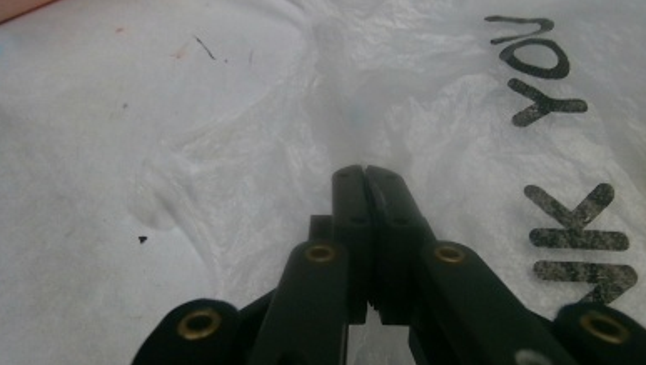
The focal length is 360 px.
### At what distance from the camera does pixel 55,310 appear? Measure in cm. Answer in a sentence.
Pixel 55,310 lies at roughly 11.1cm from the camera.

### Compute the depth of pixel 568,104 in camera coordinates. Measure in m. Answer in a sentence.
From where the picture was taken, pixel 568,104 is about 0.136m away.

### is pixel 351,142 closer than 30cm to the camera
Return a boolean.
true

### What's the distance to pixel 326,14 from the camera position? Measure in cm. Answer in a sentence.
Pixel 326,14 is at a depth of 18.3cm.

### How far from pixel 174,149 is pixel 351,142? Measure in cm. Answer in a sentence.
The real-world distance between pixel 351,142 and pixel 174,149 is approximately 6.9cm.

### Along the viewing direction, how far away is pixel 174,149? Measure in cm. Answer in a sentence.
Pixel 174,149 sits 14.3cm from the camera.

